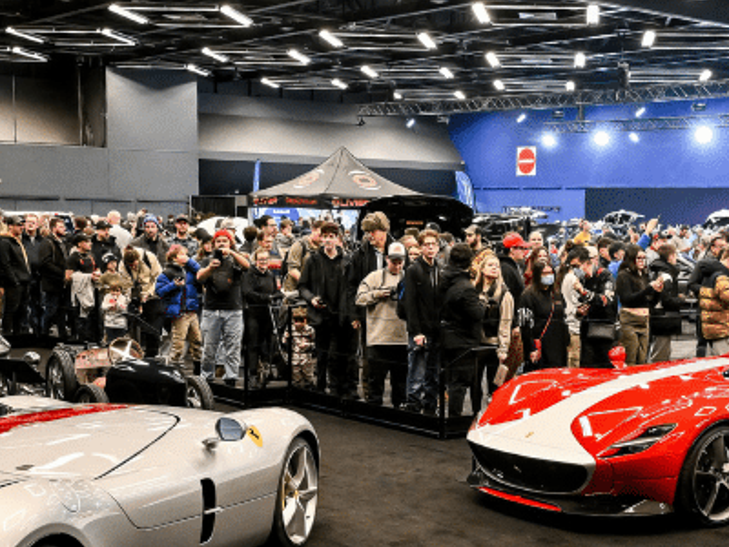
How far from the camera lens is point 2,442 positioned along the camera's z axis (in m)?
4.09

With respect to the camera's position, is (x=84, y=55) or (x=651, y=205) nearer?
(x=84, y=55)

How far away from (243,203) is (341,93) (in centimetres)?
1558

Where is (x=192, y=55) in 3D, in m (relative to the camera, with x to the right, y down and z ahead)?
(-4.45, -5.62, 28.16)

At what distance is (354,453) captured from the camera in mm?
7951

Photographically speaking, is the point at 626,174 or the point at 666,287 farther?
the point at 626,174

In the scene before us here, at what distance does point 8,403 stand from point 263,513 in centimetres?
129

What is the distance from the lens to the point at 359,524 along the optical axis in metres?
5.93

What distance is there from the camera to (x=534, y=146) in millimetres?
40300

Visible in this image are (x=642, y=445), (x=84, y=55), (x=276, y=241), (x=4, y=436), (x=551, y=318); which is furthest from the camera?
(x=84, y=55)

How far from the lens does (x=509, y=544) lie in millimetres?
5513

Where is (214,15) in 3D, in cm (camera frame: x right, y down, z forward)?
(-300, -516, 2186)

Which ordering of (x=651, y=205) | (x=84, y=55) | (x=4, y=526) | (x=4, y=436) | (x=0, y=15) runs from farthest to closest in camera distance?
(x=651, y=205) > (x=84, y=55) > (x=0, y=15) > (x=4, y=436) > (x=4, y=526)

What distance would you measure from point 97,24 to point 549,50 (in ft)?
35.7

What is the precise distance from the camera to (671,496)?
5518 mm

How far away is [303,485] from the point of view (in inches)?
212

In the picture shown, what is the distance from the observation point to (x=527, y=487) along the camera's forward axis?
5.86m

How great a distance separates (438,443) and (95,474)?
4.75 metres

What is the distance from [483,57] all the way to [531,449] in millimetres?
22640

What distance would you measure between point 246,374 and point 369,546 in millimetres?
4504

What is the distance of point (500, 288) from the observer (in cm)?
884

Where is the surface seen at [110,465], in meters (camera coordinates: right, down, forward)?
(-0.98, 0.74, 4.01)
